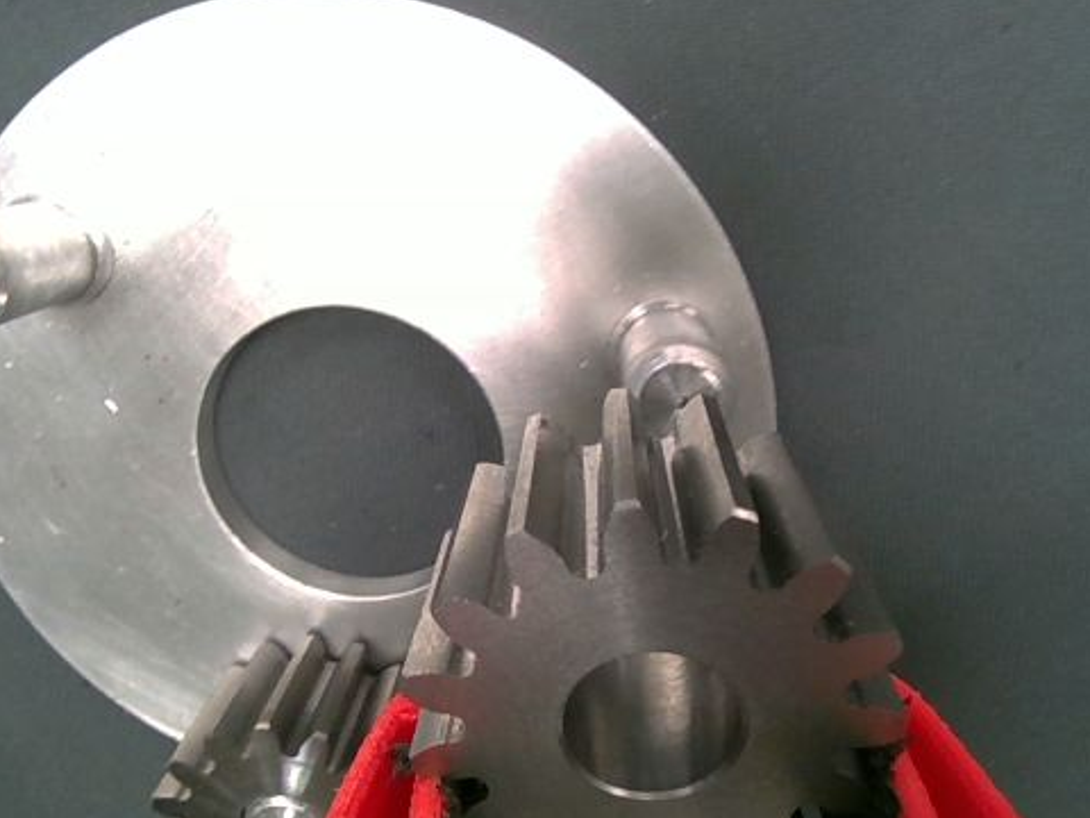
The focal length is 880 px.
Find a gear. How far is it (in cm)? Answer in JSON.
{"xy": [698, 723], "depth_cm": 7.9}
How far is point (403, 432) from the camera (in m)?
0.147
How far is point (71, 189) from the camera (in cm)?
12.7
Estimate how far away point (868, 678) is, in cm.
7.5
